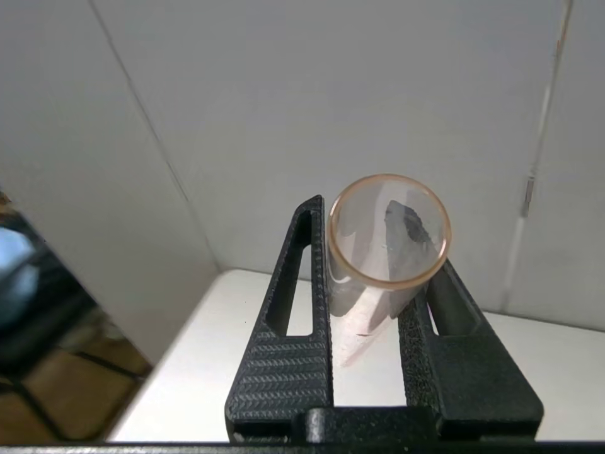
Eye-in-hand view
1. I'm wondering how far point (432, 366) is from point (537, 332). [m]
0.460
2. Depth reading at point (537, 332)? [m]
0.451
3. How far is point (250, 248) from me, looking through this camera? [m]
0.581
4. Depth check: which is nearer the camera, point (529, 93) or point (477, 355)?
point (477, 355)
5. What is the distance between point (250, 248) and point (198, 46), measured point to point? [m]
0.280
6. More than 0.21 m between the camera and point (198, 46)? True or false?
True.
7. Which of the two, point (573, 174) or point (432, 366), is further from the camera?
point (573, 174)
